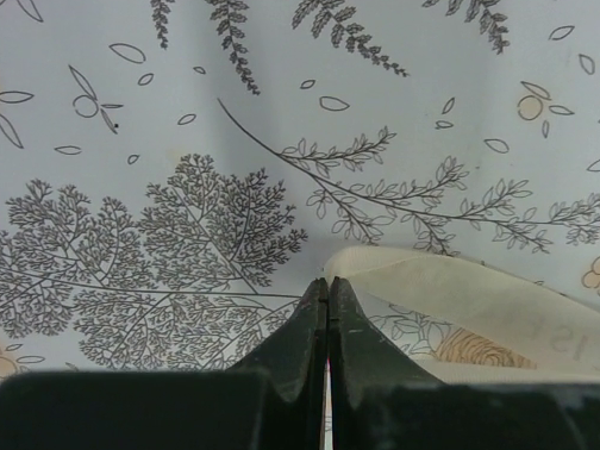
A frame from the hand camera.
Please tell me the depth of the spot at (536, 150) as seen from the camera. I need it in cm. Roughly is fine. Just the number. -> 14
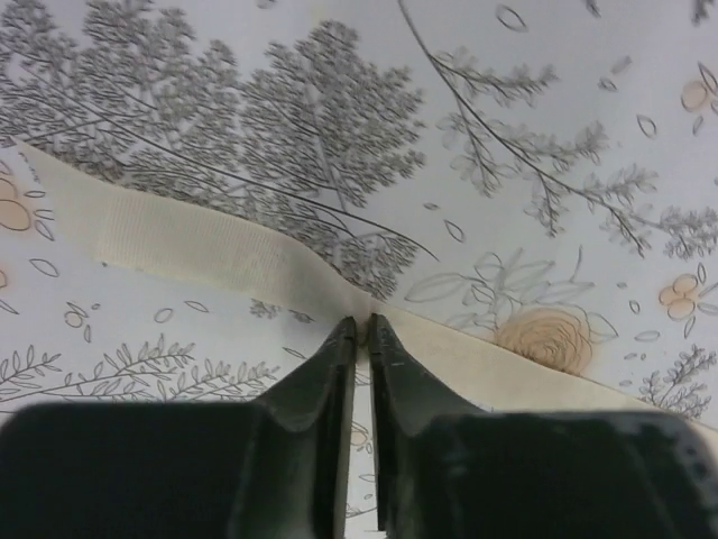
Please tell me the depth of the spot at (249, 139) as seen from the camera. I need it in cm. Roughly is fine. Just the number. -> 12
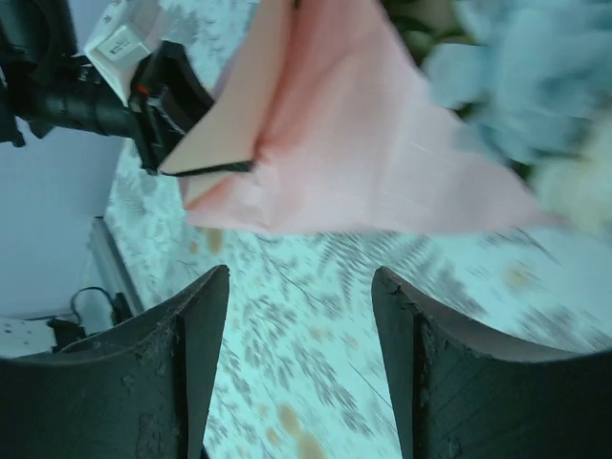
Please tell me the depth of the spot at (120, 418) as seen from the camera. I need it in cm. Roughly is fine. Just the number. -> 6
